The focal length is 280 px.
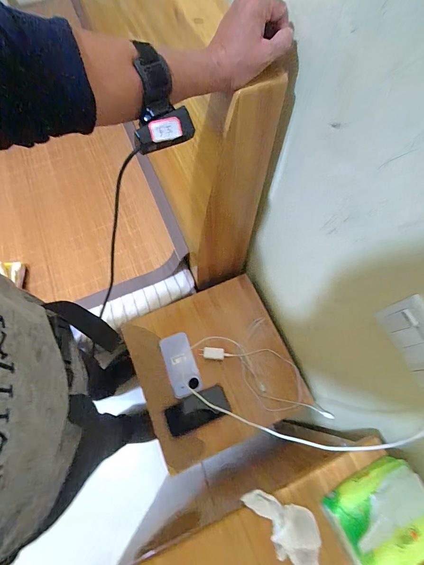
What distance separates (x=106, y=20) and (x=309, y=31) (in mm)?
769

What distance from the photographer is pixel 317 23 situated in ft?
1.090

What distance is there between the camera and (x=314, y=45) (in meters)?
0.351

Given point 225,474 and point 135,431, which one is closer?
point 225,474

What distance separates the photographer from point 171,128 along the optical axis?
1.067ft

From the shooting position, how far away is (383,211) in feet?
1.097

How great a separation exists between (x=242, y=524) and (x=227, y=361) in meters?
0.373

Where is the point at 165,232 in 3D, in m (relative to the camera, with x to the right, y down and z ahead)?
(-0.148, -0.161, 0.901)

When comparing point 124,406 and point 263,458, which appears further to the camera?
point 124,406

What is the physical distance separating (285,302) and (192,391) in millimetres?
335

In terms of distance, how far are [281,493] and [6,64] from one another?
605mm

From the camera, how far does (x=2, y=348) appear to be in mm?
203

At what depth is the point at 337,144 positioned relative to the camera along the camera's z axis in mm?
372

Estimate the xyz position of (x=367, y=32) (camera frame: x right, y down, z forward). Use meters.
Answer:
(0.155, -0.250, 0.282)

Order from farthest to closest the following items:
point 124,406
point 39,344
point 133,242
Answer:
1. point 124,406
2. point 133,242
3. point 39,344

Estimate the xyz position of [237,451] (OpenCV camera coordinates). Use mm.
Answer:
(95, 620, 1036)

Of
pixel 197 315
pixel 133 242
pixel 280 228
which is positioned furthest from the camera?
pixel 133 242

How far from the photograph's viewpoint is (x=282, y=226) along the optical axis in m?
0.621

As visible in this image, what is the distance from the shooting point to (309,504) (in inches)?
16.79

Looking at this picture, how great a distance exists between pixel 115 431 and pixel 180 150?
0.876 meters

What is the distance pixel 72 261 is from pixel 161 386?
0.504 metres

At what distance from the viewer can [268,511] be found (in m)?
0.418

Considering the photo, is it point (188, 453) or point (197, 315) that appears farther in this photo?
point (197, 315)
